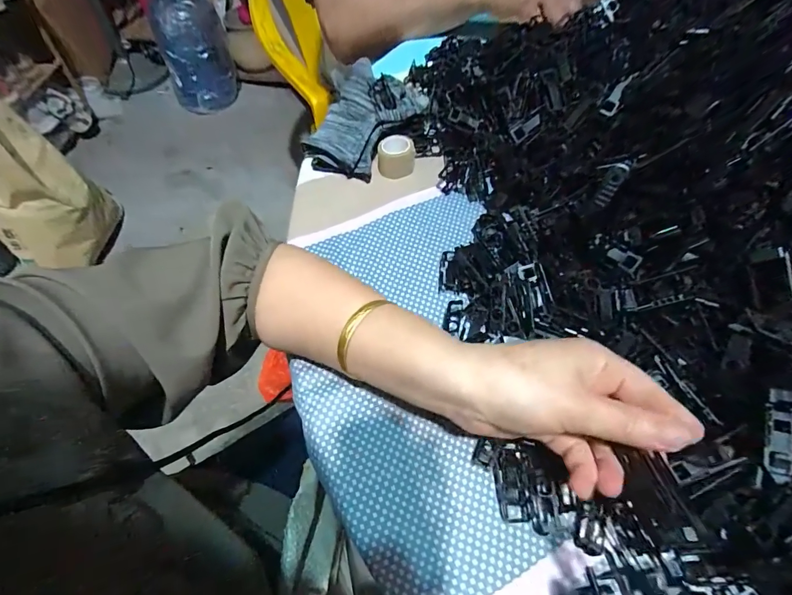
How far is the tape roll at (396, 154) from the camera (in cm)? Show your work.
Endpoints: (396, 135), (396, 179)
Physical span ≈ 4.6 cm
Apparent span = 179 - 135 = 44 px
Focal length ≈ 390 px
Depth = focal length · physical span / apparent span = 390 · 4.6 / 44 = 40.8 cm
